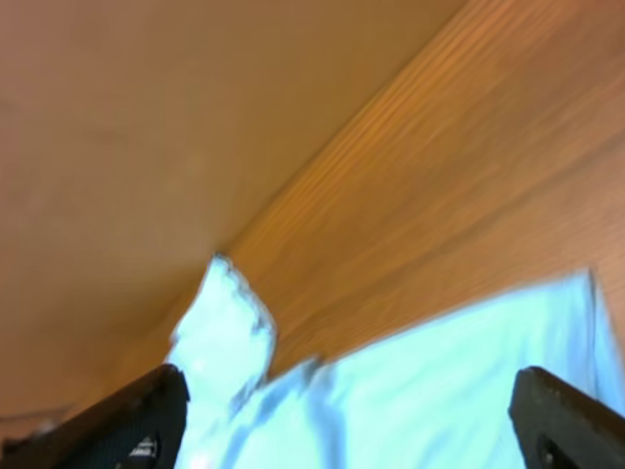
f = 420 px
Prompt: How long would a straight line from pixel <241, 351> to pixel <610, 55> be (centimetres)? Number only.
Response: 42

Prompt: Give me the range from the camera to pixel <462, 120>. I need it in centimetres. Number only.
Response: 30

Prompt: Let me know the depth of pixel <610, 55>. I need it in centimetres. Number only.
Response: 23

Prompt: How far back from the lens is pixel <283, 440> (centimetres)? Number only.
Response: 39

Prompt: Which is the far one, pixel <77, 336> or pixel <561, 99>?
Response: pixel <77, 336>

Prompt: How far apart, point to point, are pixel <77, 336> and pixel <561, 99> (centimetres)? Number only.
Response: 72

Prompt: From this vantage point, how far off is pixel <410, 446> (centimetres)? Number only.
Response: 28

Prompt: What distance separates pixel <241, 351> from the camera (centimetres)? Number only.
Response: 48

